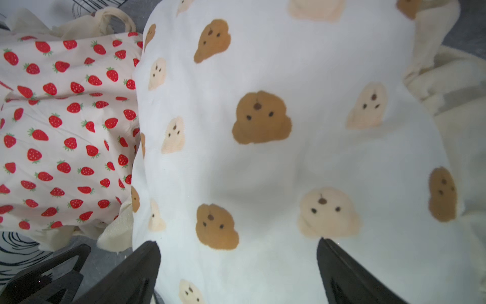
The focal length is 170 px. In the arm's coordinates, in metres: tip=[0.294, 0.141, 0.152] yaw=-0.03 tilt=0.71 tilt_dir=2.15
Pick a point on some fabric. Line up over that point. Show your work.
Fabric: pixel (281, 160)
Spot straight below the gripper: (261, 228)
Gap right in the image ≈ 0.016 m
Gap up in the image ≈ 0.047 m
Image right, in the arm's axes = (cos(yaw), sin(yaw)) = (cos(-0.03), sin(-0.03)) = (1.000, -0.030)
Image up, in the arm's axes = (-sin(yaw), cos(yaw)) = (0.030, 1.000)
Move = gap right · image right + gap up · image up = 0.016 · (1.000, -0.030) + 0.047 · (0.030, 1.000) = (0.017, 0.047) m
Target = tip + move = (0.294, 0.141) + (0.017, 0.047) = (0.311, 0.188) m
Distance to move = √(0.017² + 0.047²) = 0.050 m
Lined up to begin with (within 0.02 m)? 0.050 ≥ 0.02, so no
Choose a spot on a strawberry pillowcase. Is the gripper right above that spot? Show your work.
Strawberry pillowcase: pixel (69, 134)
Spot straight below the gripper: (261, 228)
Gap right in the image ≈ -0.302 m
Gap up in the image ≈ 0.091 m
Image right, in the arm's axes = (cos(yaw), sin(yaw)) = (cos(-0.03), sin(-0.03)) = (1.000, -0.030)
Image up, in the arm's axes = (-sin(yaw), cos(yaw)) = (0.030, 1.000)
Move = gap right · image right + gap up · image up = -0.302 · (1.000, -0.030) + 0.091 · (0.030, 1.000) = (-0.299, 0.100) m
Target = tip + move = (0.294, 0.141) + (-0.299, 0.100) = (-0.005, 0.241) m
Distance to move = √((-0.299)² + 0.100²) = 0.315 m
Lined up (within 0.02 m)? 0.315 ≥ 0.02, so no
